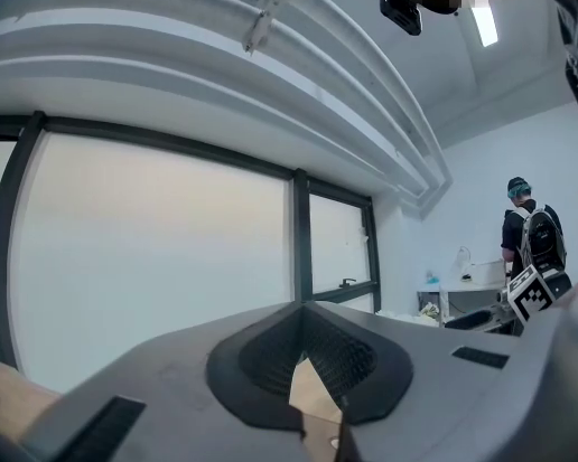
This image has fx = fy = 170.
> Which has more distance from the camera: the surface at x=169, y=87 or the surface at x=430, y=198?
The surface at x=430, y=198
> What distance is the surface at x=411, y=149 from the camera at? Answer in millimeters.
Approximately 1092 millimetres
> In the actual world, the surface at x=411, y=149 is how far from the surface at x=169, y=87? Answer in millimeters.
Approximately 1608 millimetres
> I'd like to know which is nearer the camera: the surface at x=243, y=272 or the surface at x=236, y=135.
The surface at x=236, y=135
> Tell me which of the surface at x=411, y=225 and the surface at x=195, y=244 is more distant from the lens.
The surface at x=411, y=225
